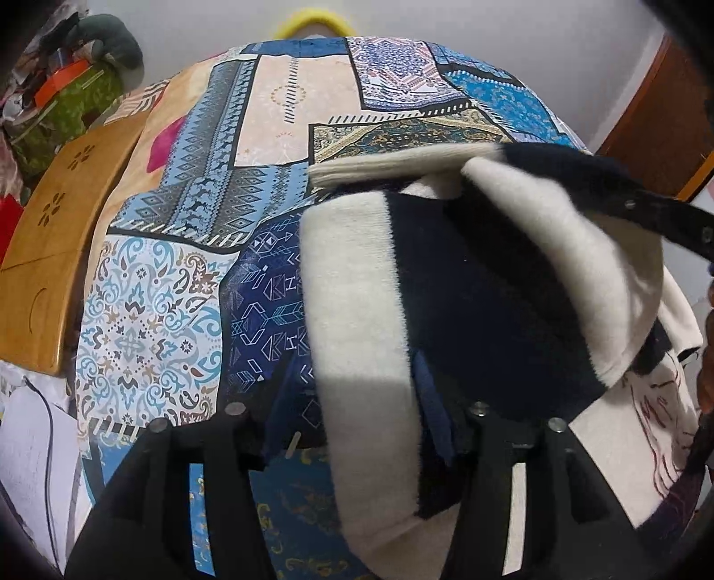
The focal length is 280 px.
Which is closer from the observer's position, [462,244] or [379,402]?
[379,402]

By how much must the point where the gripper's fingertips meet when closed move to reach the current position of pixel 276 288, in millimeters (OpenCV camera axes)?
(-47, -35, 23)

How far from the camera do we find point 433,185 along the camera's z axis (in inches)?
5.47

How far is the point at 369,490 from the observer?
8.4 centimetres

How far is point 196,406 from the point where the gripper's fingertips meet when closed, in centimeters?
10.4

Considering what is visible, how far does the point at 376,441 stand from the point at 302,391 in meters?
0.043

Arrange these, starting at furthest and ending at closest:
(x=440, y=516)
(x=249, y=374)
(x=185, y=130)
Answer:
(x=185, y=130) > (x=249, y=374) > (x=440, y=516)

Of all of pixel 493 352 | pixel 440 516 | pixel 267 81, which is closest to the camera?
pixel 440 516

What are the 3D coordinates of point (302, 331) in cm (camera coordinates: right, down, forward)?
(-2.8, 2.2, 13.4)

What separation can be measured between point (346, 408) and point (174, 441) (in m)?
0.064

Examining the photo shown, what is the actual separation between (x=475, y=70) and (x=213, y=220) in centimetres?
56.9

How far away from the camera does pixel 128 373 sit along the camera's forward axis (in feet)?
0.422

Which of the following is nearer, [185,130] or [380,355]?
[380,355]

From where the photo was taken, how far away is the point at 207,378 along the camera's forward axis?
0.141m

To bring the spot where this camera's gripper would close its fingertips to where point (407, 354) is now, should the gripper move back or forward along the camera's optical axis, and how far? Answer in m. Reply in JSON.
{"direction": "back", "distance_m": 0.023}

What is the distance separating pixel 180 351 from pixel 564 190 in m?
0.235

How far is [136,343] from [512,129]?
0.444 m

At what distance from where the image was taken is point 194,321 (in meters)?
0.156

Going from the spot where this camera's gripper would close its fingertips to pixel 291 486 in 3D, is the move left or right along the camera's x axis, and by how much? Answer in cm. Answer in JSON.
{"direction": "left", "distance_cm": 3.0}

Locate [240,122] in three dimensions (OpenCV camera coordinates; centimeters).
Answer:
(-15.6, -22.0, 29.3)

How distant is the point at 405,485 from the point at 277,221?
0.560 feet

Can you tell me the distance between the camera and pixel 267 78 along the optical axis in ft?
1.078

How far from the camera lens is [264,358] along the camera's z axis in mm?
134

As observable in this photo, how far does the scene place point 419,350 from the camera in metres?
0.108

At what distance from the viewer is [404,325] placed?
11.2 centimetres

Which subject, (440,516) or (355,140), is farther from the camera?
(355,140)

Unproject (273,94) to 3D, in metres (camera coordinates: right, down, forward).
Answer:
(-0.128, -0.294, 0.326)
